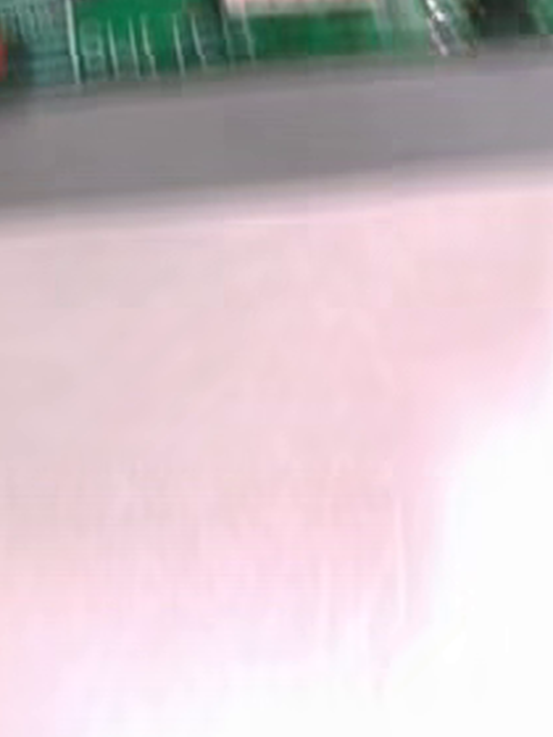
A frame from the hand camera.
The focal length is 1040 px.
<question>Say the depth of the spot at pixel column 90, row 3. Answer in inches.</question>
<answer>Close to 3.3 in.</answer>
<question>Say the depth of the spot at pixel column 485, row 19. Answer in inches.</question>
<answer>Close to 3.4 in.</answer>
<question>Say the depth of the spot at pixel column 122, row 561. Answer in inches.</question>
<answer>Close to 9.6 in.</answer>
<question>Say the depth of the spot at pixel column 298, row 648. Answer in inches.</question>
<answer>Close to 9.9 in.</answer>
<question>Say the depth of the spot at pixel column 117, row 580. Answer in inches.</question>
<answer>Close to 9.6 in.</answer>
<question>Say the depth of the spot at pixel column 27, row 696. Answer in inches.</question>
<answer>Close to 9.7 in.</answer>
